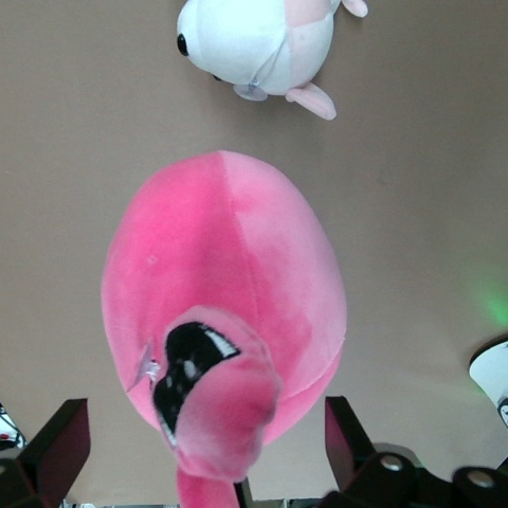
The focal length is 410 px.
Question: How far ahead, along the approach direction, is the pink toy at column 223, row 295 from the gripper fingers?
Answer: 29 millimeters

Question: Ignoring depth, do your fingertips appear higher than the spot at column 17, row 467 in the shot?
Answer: yes

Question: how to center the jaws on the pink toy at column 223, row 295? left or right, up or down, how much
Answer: 6 millimeters right, then 38 millimeters up

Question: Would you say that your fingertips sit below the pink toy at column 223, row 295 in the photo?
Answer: yes

